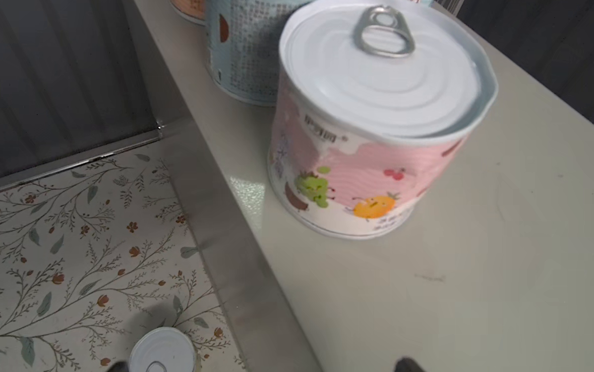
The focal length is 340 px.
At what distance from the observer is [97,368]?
1.316 feet

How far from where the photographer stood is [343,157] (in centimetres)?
11.6

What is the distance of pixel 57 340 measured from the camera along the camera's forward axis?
409 millimetres

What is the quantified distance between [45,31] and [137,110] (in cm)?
18.7

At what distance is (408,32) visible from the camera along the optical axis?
0.440 ft

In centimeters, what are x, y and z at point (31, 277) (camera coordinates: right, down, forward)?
(-37.7, 12.1, 44.2)

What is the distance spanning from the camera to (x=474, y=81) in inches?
4.96

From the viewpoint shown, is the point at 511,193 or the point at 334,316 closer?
the point at 334,316

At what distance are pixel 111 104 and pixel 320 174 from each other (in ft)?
1.806

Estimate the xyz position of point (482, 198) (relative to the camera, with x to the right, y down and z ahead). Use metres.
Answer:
(0.090, 0.006, 0.177)

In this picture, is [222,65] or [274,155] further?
[222,65]

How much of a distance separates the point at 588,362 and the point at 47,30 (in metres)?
0.586

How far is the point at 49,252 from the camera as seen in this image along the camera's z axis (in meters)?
0.464

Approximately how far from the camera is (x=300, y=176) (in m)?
0.133

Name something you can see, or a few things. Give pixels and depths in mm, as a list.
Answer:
- pink can [380, 118]: 111 mm
- yellow can [162, 367]: 363 mm
- counter [511, 301]: 150 mm

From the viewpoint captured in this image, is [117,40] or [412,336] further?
[117,40]

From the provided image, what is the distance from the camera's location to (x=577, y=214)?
18.0cm

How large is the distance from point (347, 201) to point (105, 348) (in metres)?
0.432
